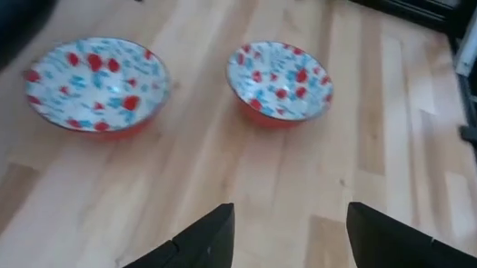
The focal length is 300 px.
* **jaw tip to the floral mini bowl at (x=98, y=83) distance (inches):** 12.0
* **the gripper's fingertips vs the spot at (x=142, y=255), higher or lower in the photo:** higher
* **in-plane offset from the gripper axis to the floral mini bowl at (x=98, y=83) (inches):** 7.6 to the left; 1.3 up
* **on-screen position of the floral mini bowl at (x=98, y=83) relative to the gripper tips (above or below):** above
